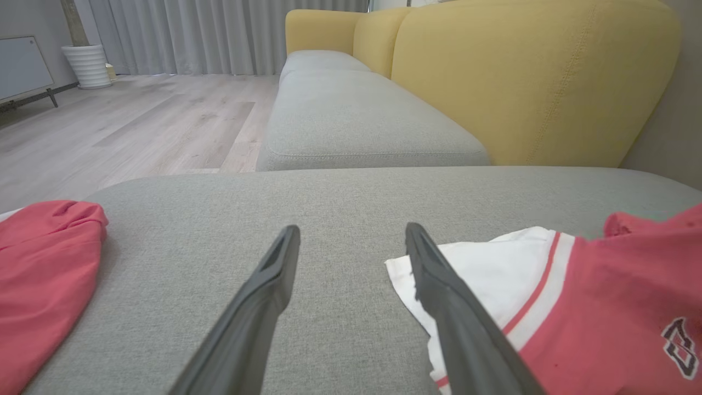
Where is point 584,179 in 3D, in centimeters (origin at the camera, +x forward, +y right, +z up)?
(43.7, 39.2, 5.1)

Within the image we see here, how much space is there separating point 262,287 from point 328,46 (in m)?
2.870

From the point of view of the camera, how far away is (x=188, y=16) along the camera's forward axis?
113.89 inches

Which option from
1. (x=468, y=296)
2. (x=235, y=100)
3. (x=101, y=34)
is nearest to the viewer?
(x=468, y=296)

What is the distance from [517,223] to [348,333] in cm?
23.5

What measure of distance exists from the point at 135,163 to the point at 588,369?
158.6cm

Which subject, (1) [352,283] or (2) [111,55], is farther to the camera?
(2) [111,55]

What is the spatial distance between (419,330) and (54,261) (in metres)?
0.294

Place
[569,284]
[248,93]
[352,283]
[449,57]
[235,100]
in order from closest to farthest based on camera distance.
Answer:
[569,284]
[352,283]
[449,57]
[235,100]
[248,93]

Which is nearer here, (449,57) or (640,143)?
(640,143)

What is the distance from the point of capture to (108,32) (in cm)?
282.4

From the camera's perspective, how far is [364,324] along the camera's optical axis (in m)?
0.200

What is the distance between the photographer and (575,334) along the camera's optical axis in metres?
0.147

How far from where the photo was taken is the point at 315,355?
18.1 centimetres

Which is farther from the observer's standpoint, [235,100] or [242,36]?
[242,36]

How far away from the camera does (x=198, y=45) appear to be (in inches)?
120.41

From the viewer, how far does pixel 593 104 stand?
53.5 centimetres

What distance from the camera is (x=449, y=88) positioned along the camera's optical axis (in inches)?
35.25

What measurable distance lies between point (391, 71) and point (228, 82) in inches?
84.58

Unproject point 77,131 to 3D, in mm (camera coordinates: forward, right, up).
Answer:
(1521, -1640, 468)

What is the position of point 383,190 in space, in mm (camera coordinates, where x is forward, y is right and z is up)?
(366, 44, 27)

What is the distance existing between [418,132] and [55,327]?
0.658m

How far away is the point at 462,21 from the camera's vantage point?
0.831m
